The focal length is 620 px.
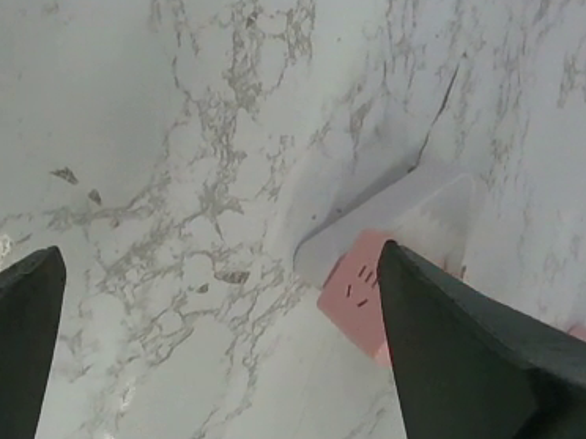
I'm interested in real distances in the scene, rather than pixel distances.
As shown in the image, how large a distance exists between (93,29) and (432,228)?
0.254m

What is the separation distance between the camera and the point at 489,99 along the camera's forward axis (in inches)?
20.33

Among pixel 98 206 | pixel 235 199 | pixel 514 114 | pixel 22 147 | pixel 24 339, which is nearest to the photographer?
pixel 24 339

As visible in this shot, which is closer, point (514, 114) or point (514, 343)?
point (514, 343)

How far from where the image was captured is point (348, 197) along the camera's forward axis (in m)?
0.434

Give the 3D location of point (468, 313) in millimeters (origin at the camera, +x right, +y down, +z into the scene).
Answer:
(28, 15, 103)

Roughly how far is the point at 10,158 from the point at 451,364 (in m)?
0.242

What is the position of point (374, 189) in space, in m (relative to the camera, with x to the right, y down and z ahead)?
(0.056, -0.022, 0.448)

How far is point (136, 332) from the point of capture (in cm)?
34.6

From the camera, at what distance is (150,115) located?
1.059 ft

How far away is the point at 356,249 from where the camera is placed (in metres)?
0.382

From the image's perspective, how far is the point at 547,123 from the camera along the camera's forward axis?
581 millimetres

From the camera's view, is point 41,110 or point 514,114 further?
point 514,114

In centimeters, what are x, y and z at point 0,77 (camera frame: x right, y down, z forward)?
(-13.5, -6.5, 26.9)

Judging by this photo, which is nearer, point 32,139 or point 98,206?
point 32,139

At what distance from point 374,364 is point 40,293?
392 mm

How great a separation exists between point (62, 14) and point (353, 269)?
21.6 cm

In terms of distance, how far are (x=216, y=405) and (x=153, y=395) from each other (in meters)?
0.049

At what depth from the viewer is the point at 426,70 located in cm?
45.8

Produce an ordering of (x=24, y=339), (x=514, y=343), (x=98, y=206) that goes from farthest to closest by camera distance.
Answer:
(x=98, y=206)
(x=24, y=339)
(x=514, y=343)

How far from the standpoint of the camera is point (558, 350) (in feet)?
0.295

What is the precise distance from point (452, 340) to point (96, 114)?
24.6cm

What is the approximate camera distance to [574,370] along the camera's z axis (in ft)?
0.266
